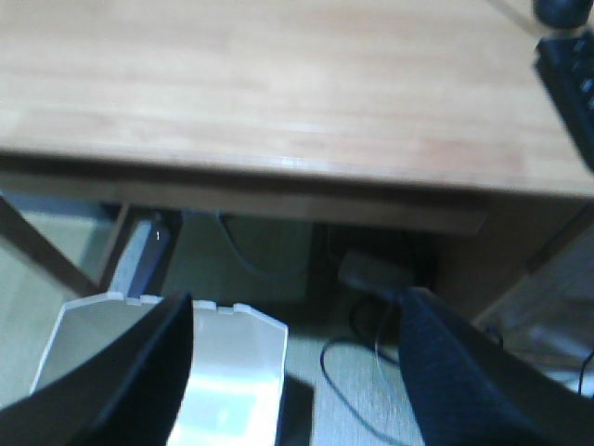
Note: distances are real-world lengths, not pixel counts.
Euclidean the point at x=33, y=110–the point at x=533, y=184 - 46 centimeters
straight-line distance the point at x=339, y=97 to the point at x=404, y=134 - 7 centimeters
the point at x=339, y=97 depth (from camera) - 45 centimeters
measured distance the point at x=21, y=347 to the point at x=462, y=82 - 107 centimeters
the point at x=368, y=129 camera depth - 43 centimeters
